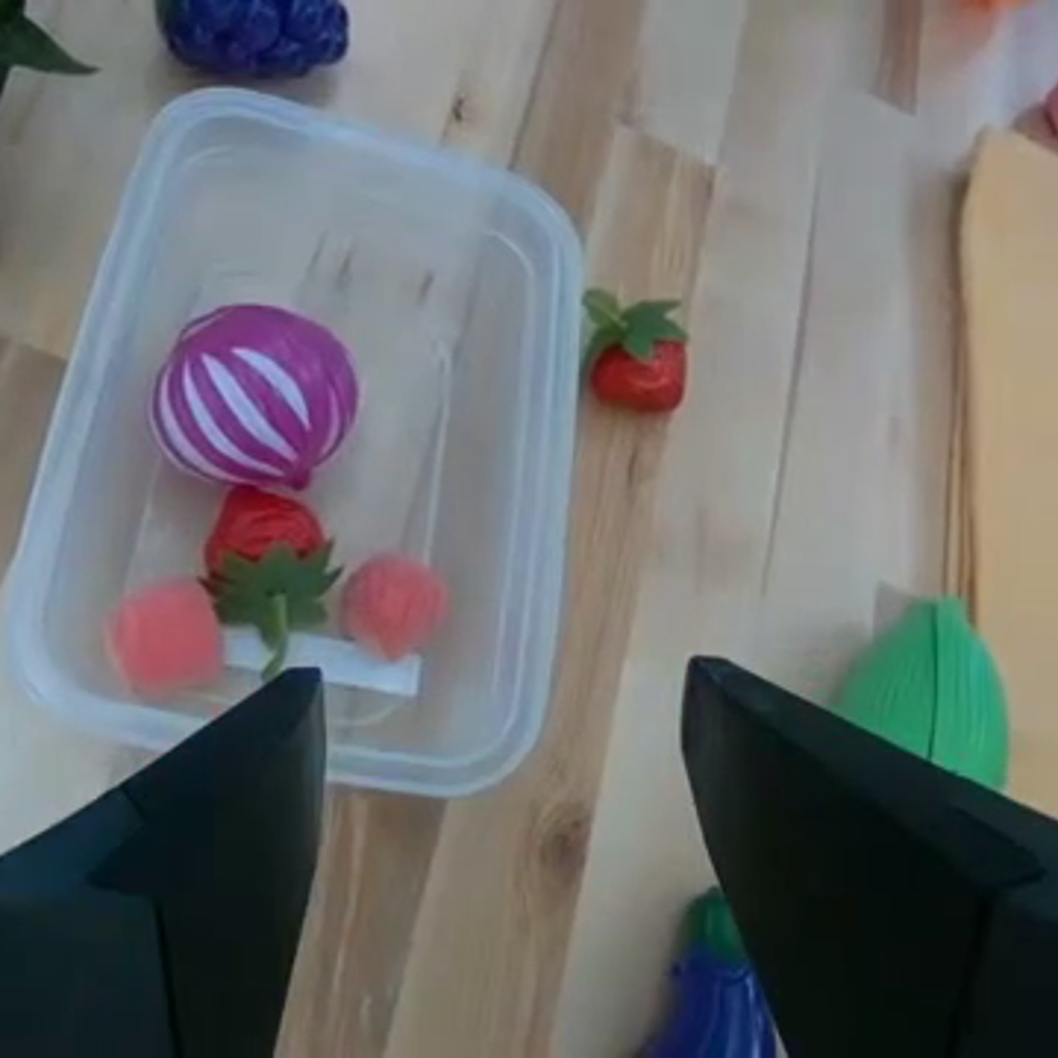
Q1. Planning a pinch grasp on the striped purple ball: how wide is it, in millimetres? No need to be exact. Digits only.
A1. 48

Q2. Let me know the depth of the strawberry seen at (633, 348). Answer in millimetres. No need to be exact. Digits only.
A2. 296

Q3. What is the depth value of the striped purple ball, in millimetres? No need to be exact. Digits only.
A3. 229

